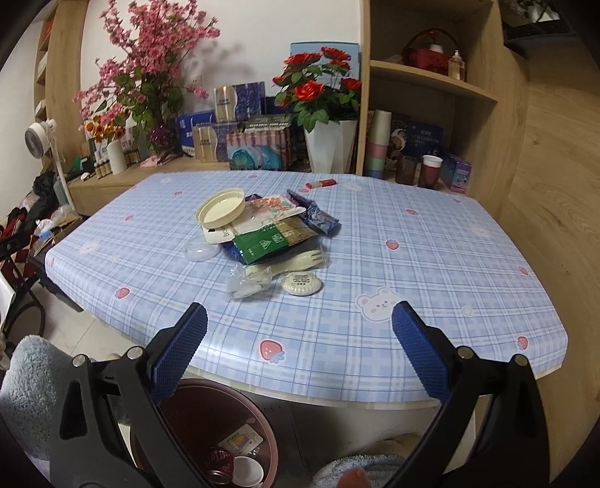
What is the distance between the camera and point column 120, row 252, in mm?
368 mm.

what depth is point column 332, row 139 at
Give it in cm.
63.7 cm.

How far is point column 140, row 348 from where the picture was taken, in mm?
65 mm.

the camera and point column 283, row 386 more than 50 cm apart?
No.

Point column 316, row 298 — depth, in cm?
29.8 cm.

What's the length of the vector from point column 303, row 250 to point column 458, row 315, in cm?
26.4 cm.

